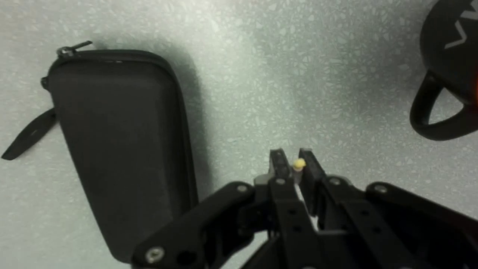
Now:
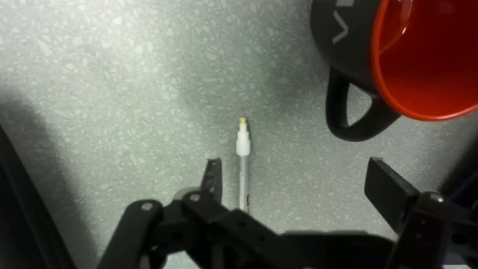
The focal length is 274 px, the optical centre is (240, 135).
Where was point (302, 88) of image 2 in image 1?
[421, 75]
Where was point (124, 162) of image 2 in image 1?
[250, 122]
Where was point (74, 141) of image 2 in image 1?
[217, 100]
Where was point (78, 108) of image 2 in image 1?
[227, 75]
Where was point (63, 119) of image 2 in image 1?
[214, 82]
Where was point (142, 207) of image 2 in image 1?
on the gripper
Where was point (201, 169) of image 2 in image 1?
[309, 138]
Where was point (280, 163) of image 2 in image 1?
[383, 144]
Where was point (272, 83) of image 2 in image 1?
[392, 69]
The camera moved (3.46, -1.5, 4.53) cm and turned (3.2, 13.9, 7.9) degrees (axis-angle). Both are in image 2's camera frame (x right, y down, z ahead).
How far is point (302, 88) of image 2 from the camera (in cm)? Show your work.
In image 1: (421, 75)
Lens distortion: small
With the camera's turn undone = (421, 75) rotated by (-3.2, -13.9, -7.9) degrees = (329, 80)
Shift in x = 329 - 302 = 27 px
Pixels from centre = 329 - 240 = 89 px
Depth = (focal length * move right - pixels from centre * move ahead) / shift = (274 * 3.46 - 89 * 4.53) / 27 = (948.04 - 403.17) / 27 = 544.87 / 27 = 20.2 cm
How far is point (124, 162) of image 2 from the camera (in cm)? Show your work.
In image 1: (250, 122)
Lens distortion: small
With the camera's turn undone = (250, 122) rotated by (-3.2, -13.9, -7.9) degrees = (182, 141)
Shift in x = 182 - 124 = 58 px
Pixels from centre = 182 - 240 = -58 px
Depth = (focal length * move right - pixels from centre * move ahead) / shift = (274 * 3.46 - (-58) * 4.53) / 58 = (948.04 - (-262.74)) / 58 = 1210.78 / 58 = 20.9 cm
